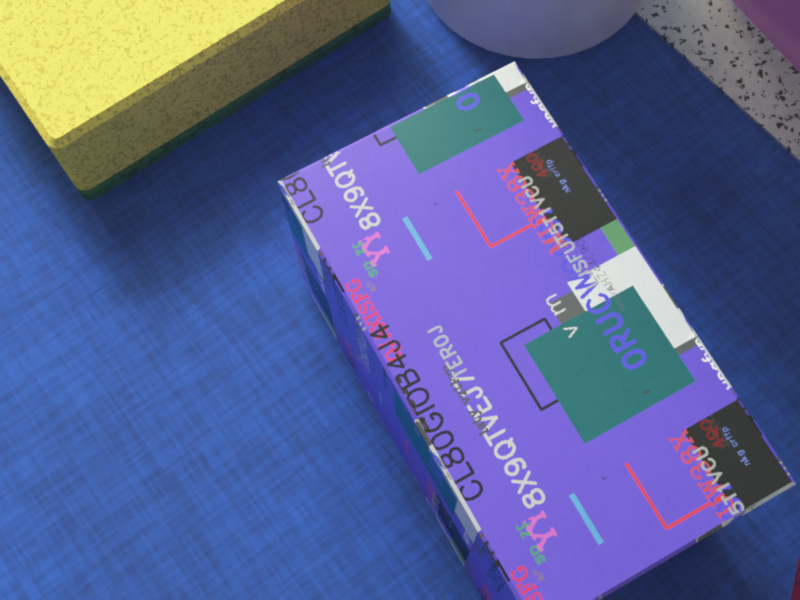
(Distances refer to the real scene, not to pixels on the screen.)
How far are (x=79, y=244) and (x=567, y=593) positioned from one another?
18.1 cm

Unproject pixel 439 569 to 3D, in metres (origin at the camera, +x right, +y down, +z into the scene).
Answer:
(0.011, 0.072, 0.311)

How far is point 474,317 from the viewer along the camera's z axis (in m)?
0.257

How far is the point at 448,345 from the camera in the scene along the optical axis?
0.836 feet

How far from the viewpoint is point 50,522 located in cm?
31.6

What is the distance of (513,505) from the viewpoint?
0.244m

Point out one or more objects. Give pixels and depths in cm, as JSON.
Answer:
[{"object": "box", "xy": [523, 348], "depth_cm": 25.4}]

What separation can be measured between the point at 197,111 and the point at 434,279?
0.377 ft

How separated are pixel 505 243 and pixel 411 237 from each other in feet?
0.069

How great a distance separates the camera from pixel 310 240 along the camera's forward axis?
26.6 cm

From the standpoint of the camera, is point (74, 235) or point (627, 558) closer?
point (627, 558)

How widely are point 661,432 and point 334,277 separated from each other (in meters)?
0.079

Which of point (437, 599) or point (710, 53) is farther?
point (710, 53)

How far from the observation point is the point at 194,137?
35.0 centimetres

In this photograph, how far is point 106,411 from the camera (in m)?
0.325

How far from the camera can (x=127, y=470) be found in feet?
1.050

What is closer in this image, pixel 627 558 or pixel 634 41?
pixel 627 558

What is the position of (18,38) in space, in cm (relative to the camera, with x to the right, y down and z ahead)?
(-10.5, -7.2, 32.0)
